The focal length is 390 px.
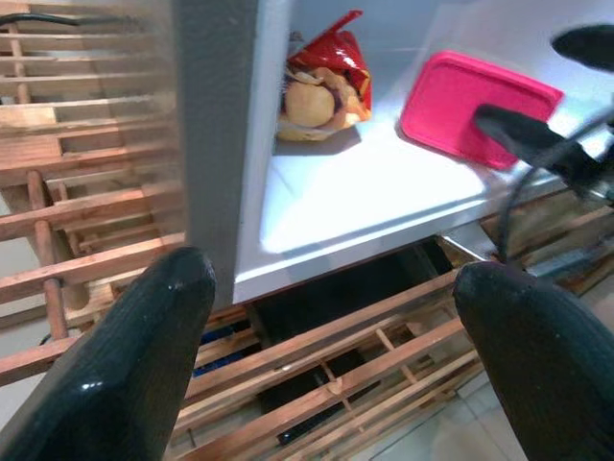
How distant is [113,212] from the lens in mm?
241

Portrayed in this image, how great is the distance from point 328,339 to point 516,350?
0.159 m

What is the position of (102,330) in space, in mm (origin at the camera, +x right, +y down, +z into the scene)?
(-34, 16, 63)

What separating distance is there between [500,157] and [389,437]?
73.4cm

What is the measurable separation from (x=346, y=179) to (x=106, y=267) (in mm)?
151

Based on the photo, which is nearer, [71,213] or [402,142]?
[71,213]

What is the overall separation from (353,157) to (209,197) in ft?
0.495

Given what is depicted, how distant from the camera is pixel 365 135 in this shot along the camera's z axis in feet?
0.950

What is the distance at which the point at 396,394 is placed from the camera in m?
0.464

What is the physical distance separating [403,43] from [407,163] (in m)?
0.183

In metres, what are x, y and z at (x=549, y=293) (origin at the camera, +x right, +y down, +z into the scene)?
(0.045, 0.011, 0.072)

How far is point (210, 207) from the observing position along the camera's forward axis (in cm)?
14.4

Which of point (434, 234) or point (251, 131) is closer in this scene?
point (251, 131)

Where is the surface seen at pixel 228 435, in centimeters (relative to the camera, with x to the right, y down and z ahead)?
(-3.9, 9.8, 18.7)

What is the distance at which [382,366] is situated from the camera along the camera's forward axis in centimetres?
22.2

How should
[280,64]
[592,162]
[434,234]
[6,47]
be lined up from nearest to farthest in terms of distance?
[280,64] < [592,162] < [434,234] < [6,47]

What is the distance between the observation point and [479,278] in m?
0.092

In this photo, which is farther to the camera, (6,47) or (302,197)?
(6,47)

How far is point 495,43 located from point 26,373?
47.4 cm

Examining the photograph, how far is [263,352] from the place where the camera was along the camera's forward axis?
211 millimetres

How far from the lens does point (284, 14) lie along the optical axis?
4.21 inches

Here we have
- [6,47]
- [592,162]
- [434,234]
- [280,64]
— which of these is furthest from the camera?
[6,47]

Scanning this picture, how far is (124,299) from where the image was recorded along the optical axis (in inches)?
2.77
